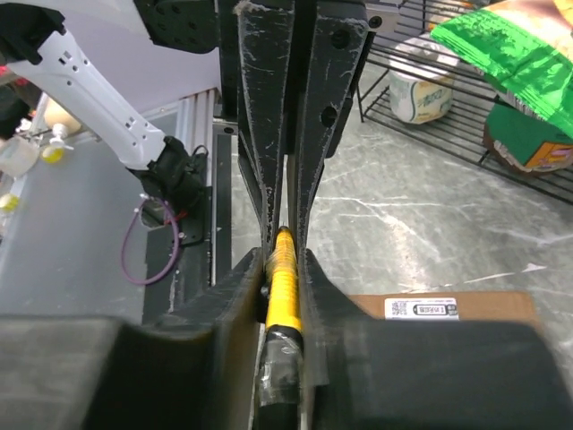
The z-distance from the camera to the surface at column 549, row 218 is 18.5in.
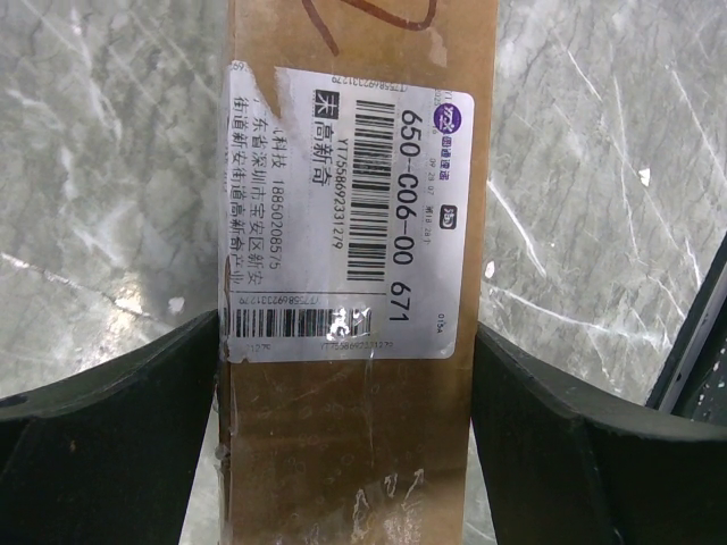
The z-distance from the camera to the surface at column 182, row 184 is 6.8in.
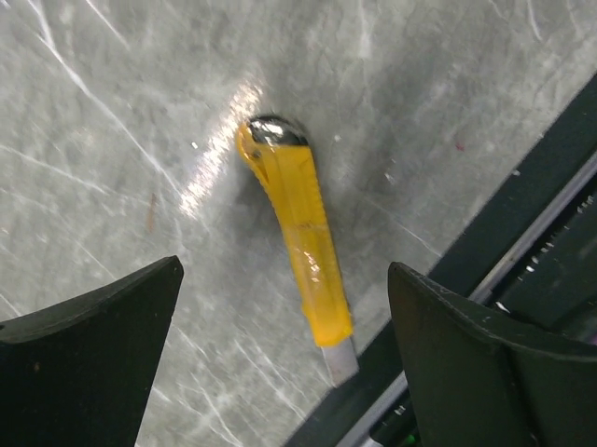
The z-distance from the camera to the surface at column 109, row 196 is 7.6in.
